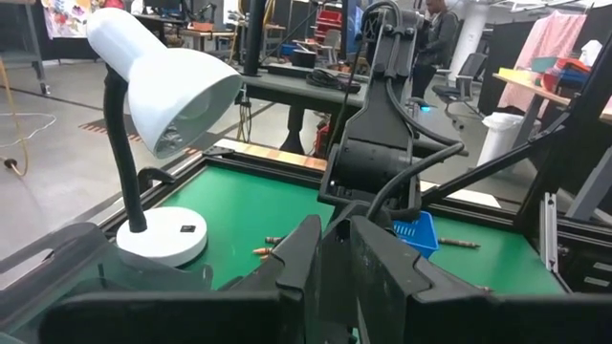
How far is point 14,223 from point 467,243? Report lengths in metres. Roughly is fine. -> 2.2
If you measured straight from point 263,116 to point 493,136 with a ruler, what would you get? Report lengths in metres. Roughly is fine. -> 2.6
Quick one: point 470,14 nearer the lens than point 493,136? -> nope
From this vantage point, how far off is point 467,243? Report lengths in metres. Roughly is fine. -> 0.6
I want the depth gap: how far behind point 14,223 is point 263,116? Report lengths in metres. Roughly is fine. -> 2.2
Guess how far point 242,249 is from the lens. Report lengths in metres. Roughly is fine. -> 0.5
Point 137,81 is how far from the camera? Report lengths in metres. Roughly is fine. -> 0.3
